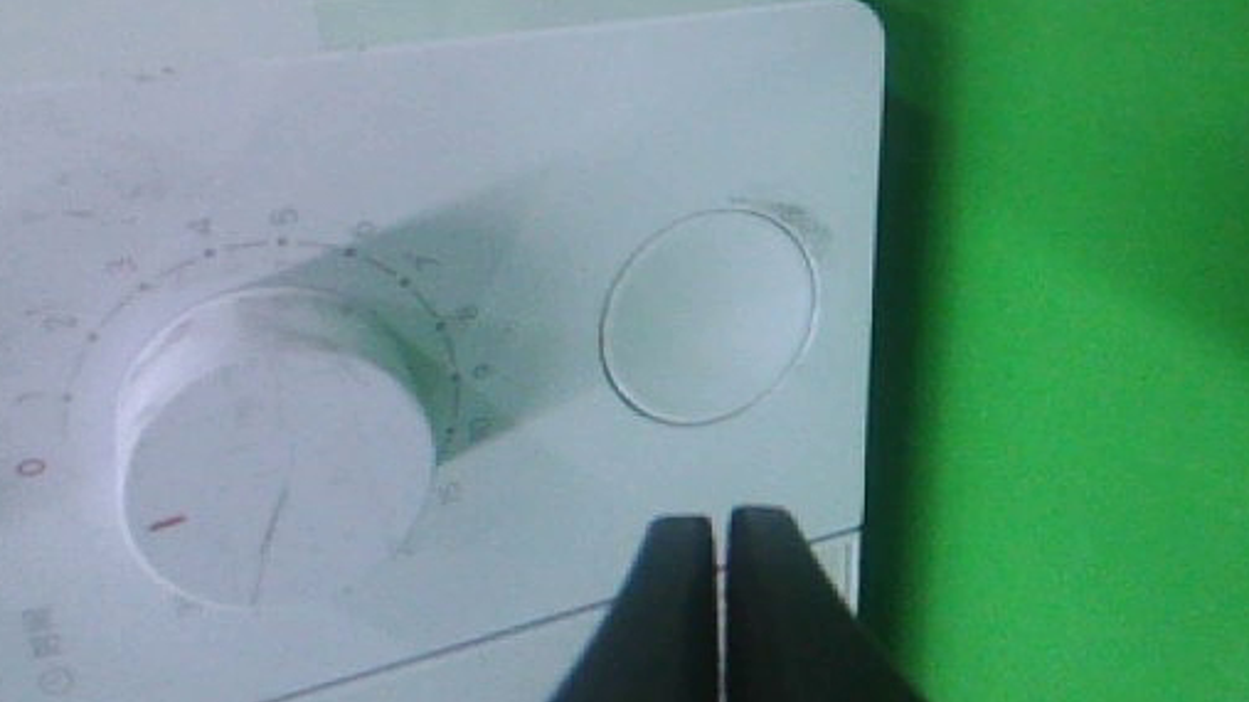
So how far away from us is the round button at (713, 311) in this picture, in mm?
approx. 183 mm
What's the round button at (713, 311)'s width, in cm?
approx. 3.5 cm
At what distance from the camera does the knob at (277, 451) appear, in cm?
approx. 14.8 cm
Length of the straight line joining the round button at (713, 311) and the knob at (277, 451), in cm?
approx. 6.5 cm
